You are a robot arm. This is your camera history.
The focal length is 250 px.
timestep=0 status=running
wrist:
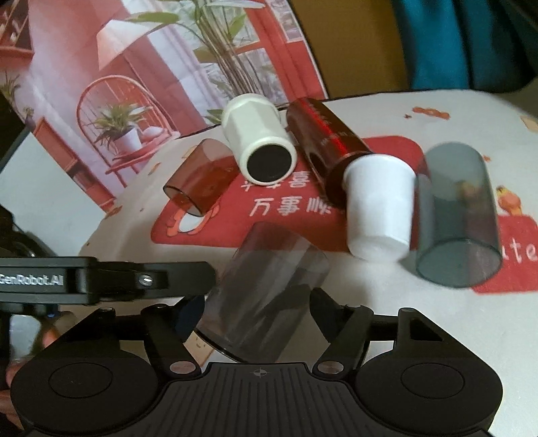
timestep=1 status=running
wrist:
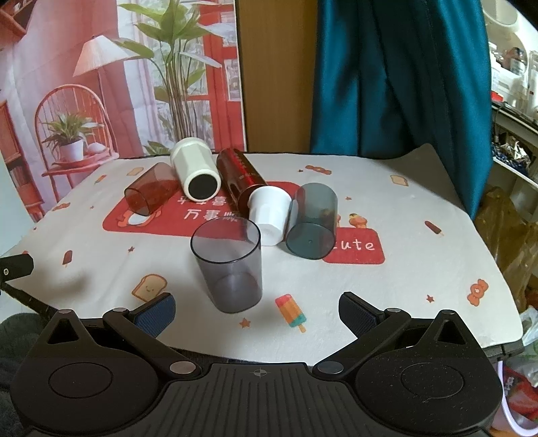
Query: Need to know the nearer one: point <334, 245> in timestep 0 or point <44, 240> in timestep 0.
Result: point <334, 245> in timestep 0
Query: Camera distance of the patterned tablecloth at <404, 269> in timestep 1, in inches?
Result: 12.0 inches
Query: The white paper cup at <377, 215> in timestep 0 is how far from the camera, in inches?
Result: 6.2 inches
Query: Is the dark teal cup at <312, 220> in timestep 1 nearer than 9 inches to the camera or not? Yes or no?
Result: no
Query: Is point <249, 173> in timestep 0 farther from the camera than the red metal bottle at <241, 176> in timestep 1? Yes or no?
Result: no
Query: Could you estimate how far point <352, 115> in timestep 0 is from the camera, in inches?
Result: 13.3 inches
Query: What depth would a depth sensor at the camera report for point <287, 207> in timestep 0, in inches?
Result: 10.8 inches
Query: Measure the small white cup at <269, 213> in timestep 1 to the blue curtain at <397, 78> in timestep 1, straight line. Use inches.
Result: 15.2 inches
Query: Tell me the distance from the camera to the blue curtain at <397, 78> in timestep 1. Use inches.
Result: 14.6 inches
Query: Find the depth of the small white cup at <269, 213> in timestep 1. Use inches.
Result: 13.1 inches
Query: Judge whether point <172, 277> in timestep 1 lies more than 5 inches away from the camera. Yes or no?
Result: yes
